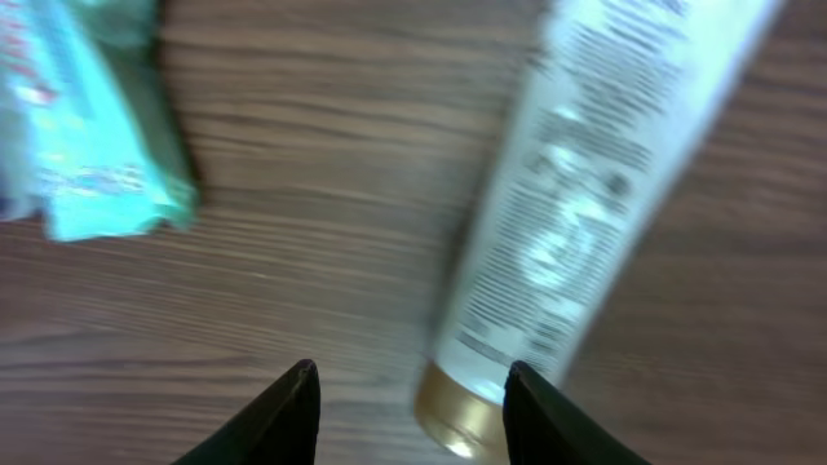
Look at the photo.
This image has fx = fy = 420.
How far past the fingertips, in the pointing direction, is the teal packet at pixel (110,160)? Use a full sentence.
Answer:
Along the gripper's pointing direction, the teal packet at pixel (110,160) lies ahead of the fingertips by 11 centimeters.
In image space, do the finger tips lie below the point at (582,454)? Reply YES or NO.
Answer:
NO.
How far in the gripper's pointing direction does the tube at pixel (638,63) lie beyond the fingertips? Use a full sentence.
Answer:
The axial distance from the jaws to the tube at pixel (638,63) is 7 centimeters.
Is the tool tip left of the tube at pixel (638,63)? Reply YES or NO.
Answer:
YES
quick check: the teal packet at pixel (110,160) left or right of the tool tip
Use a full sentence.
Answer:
To bring the tool in line with the teal packet at pixel (110,160), nudge it left.
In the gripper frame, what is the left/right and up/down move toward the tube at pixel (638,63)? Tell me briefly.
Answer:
You'd move 7 centimeters right and 6 centimeters up.
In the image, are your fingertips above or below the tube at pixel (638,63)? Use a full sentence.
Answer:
In the image, the fingertips are below the tube at pixel (638,63).
